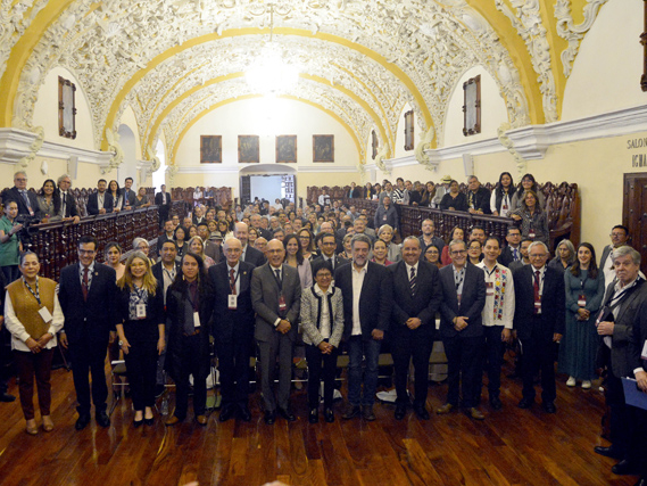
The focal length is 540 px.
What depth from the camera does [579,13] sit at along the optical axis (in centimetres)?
892

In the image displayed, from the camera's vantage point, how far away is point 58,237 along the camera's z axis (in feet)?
25.2

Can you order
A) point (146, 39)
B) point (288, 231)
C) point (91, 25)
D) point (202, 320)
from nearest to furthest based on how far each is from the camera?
point (202, 320), point (288, 231), point (91, 25), point (146, 39)

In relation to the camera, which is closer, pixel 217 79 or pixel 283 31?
pixel 283 31

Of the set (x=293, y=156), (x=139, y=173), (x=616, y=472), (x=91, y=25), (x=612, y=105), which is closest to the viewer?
(x=616, y=472)

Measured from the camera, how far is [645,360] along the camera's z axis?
385cm

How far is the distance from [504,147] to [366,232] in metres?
4.75

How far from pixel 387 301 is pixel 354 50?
13256 millimetres

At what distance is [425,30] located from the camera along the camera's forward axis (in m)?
13.2

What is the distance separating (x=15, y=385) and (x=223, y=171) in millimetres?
23534

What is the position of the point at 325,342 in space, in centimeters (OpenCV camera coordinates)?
(2, 92, 503)

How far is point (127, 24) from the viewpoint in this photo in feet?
42.7

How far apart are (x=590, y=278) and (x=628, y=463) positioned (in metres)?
2.17

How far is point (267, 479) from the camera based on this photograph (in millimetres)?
4116

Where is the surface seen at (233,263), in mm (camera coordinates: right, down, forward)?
(-883, 201, 5326)

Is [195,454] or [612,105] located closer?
[195,454]

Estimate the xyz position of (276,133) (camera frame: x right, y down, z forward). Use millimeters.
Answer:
(-2483, -5807, 28864)

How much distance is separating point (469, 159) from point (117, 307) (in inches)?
443

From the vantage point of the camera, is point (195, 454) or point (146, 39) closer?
point (195, 454)

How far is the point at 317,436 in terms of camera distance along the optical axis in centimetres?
487

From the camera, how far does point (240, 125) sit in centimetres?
2861

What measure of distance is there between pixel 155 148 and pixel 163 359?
19.0 metres
